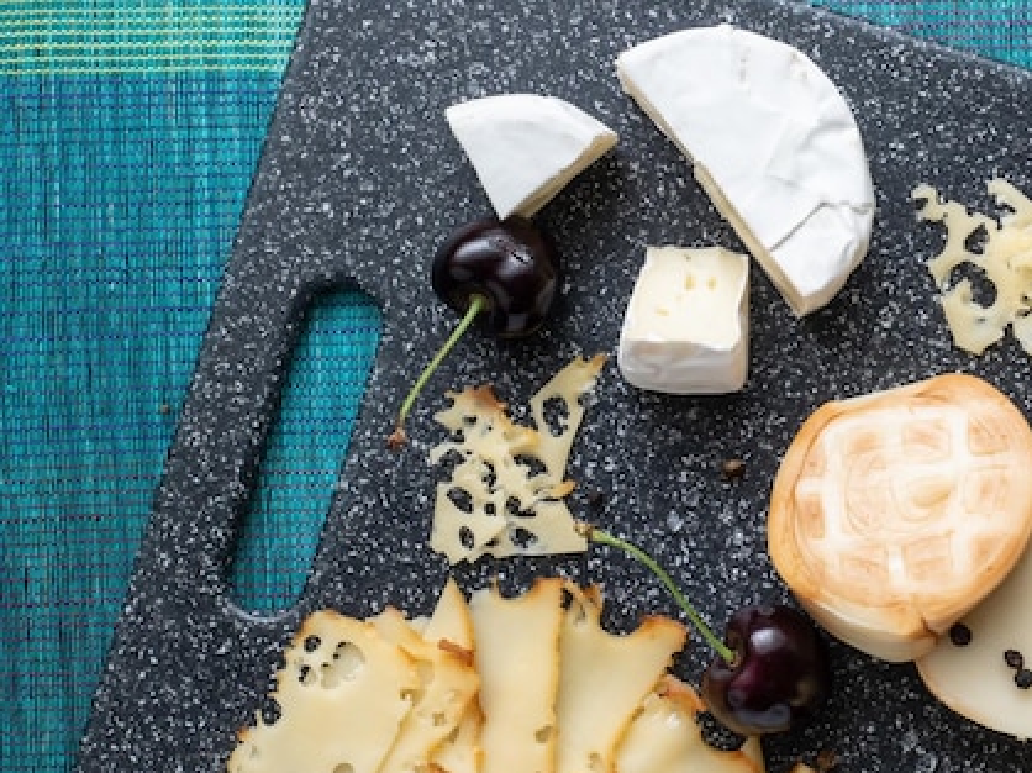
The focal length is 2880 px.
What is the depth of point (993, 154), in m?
0.64
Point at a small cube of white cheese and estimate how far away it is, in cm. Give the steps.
Location: (687, 322)
Edges: (667, 391), (709, 248)
Apparent size = sqrt((709 - 667)^2 + (391 - 248)^2) = 149 px
Actual size: about 3.3 cm
Distance = focal length * actual size / apparent size = 2880 * 3.3 / 149 = 63.8 cm
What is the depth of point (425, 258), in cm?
64.7
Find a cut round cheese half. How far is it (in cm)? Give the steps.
Location: (764, 149)
Edges: (677, 33), (853, 270)
Apparent size = sqrt((853 - 677)^2 + (270 - 33)^2) = 295 px
Actual size: about 6.4 cm
Distance = focal length * actual size / apparent size = 2880 * 6.4 / 295 = 62.5 cm
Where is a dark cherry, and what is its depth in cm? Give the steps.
Location: (490, 287)
Edges: (388, 445), (534, 223)
Apparent size = sqrt((534 - 388)^2 + (445 - 223)^2) = 266 px
Actual size: about 5.8 cm
Distance = focal length * actual size / apparent size = 2880 * 5.8 / 266 = 62.8 cm
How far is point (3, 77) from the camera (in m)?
0.68
